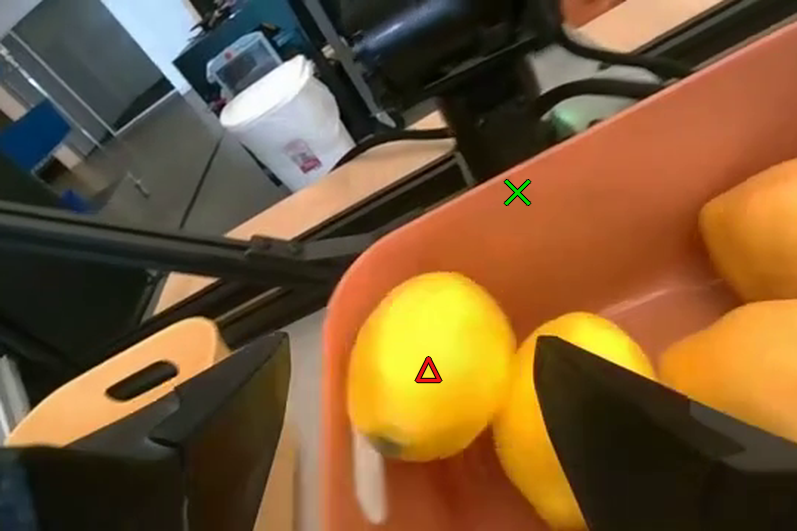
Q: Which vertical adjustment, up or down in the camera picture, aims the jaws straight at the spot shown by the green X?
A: Up.
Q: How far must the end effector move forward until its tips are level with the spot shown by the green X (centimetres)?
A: 7.6 cm.
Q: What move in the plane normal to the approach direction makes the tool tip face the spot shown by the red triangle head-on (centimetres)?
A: 0.7 cm right / 2.1 cm down.
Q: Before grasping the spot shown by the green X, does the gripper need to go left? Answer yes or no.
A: No.
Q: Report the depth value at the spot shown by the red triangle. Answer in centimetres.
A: 13.9 cm.
